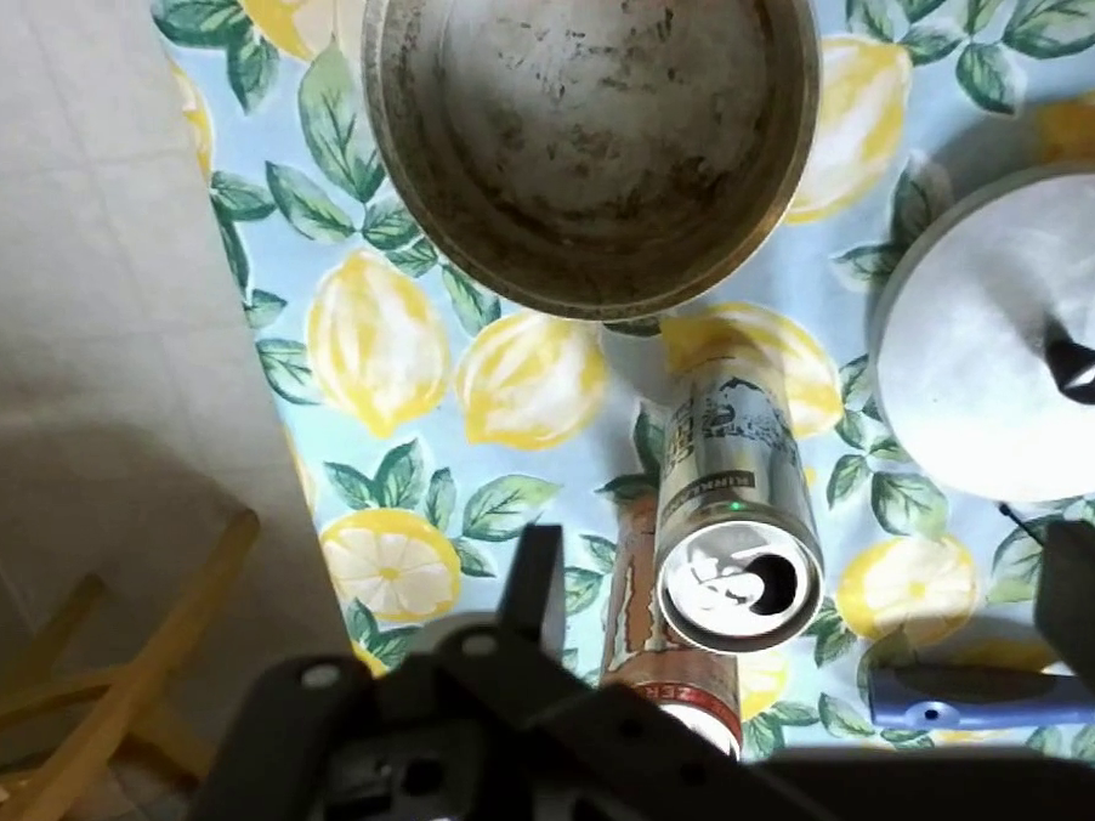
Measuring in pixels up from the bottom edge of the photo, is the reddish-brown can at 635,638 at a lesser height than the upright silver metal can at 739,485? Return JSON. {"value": "yes"}
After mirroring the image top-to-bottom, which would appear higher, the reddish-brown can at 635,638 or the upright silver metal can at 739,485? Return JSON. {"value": "the reddish-brown can"}
